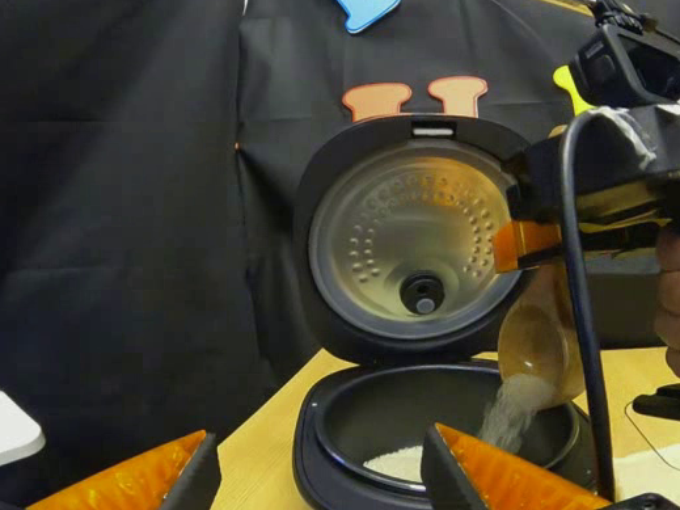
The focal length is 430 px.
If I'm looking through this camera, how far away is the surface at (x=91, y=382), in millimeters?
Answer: 712 millimeters
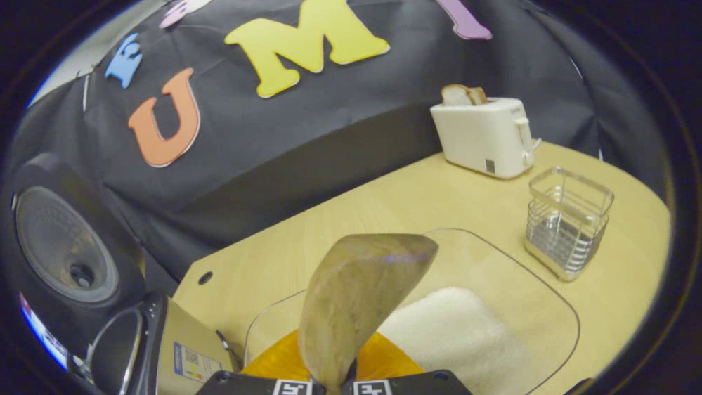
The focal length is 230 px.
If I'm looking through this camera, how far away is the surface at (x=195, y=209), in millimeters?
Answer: 640 millimeters
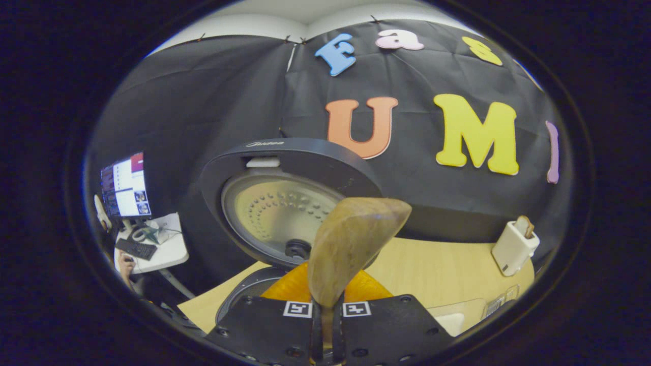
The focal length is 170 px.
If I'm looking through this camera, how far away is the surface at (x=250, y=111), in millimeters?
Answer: 702 millimeters
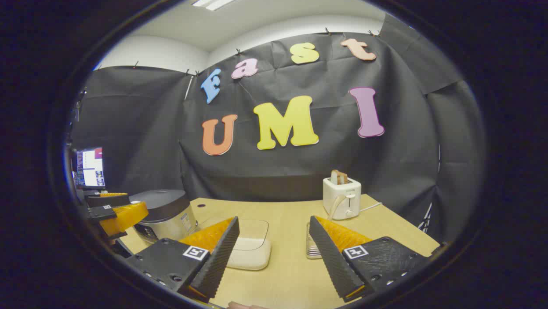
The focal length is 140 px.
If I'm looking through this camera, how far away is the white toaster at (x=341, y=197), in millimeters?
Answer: 335 millimeters
